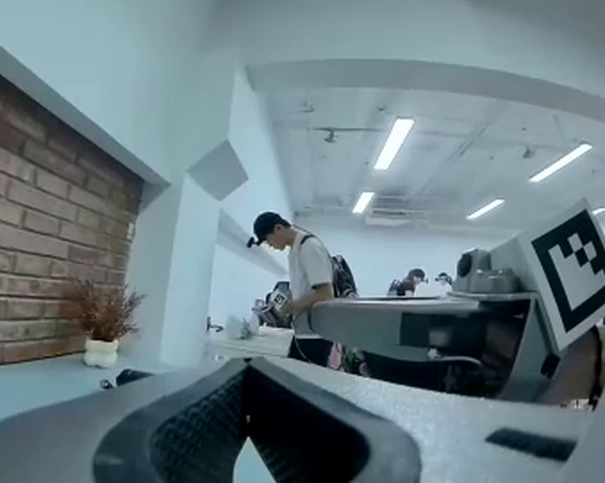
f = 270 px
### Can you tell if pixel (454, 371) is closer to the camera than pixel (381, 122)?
yes

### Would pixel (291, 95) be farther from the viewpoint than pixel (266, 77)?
yes

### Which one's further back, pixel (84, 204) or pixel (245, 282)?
pixel (245, 282)

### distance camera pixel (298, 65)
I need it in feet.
4.0 feet

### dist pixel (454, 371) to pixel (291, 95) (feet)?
10.0 feet

